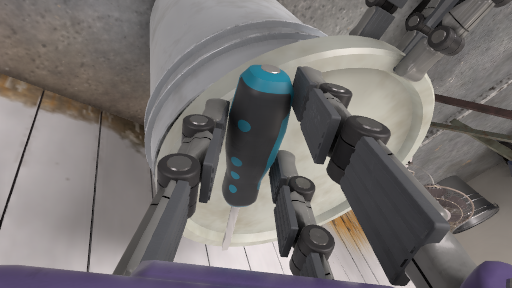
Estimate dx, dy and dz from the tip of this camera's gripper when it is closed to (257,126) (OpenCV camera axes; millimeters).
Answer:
(1, -5, -11)

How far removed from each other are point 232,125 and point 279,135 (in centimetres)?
2.5

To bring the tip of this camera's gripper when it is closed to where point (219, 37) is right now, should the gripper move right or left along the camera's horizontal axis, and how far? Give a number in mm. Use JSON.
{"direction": "left", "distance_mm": 37}

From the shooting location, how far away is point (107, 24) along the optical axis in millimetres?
496

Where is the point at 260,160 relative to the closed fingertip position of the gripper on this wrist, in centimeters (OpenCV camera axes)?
(0.3, 1.3, 0.4)

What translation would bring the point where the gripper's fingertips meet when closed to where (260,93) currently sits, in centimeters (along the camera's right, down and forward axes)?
(0.3, -2.0, -1.9)

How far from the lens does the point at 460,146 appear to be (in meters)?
1.380

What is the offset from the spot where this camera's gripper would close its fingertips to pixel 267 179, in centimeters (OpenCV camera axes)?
(1.3, 4.1, 13.9)

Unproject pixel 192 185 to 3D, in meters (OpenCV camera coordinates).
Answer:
(-0.022, 0.014, 0.095)

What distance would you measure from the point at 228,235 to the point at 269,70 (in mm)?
134

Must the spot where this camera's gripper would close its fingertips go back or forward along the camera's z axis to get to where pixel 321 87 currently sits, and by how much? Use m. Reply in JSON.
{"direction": "back", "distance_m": 0.028}

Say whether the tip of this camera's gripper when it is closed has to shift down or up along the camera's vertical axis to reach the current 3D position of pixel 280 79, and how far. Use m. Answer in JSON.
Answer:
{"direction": "up", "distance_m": 0.027}

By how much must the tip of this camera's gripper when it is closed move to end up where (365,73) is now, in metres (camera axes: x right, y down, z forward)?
(0.089, -0.053, 0.072)

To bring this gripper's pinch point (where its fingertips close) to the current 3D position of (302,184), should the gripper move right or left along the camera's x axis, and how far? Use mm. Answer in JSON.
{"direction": "right", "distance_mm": 25}

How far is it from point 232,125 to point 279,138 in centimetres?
2.6

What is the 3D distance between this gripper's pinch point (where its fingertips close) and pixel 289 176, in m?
0.029

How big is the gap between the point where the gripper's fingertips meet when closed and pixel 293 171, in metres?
0.031

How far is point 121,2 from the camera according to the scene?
0.478 m

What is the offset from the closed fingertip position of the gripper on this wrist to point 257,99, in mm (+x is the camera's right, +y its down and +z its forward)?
(1, -17, -18)

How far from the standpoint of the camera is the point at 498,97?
44.84 inches
